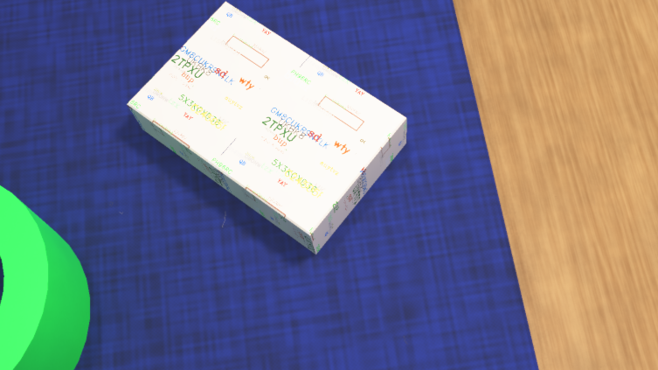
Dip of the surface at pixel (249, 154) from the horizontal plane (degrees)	0°
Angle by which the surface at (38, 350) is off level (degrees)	90°
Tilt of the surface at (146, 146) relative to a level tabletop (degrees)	0°
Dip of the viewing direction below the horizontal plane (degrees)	66°
